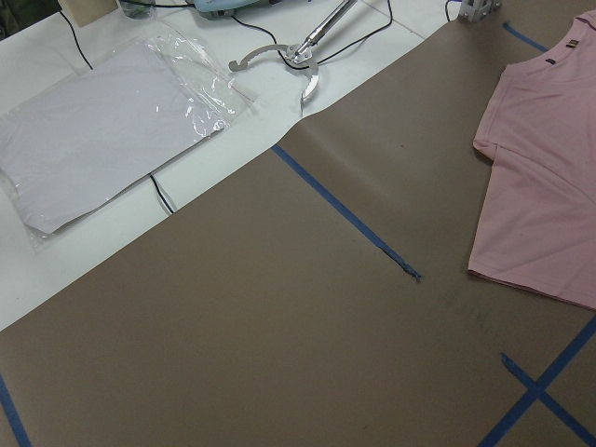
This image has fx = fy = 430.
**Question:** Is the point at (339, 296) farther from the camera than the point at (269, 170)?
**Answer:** no

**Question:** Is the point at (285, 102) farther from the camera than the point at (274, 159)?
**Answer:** yes

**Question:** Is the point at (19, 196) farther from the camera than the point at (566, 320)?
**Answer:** yes

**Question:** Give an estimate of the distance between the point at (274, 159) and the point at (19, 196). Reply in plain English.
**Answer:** The distance separating the point at (274, 159) and the point at (19, 196) is roughly 43.5 cm.

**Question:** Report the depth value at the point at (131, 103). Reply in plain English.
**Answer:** Relative to the camera, the point at (131, 103) sits at a depth of 76.7 cm.

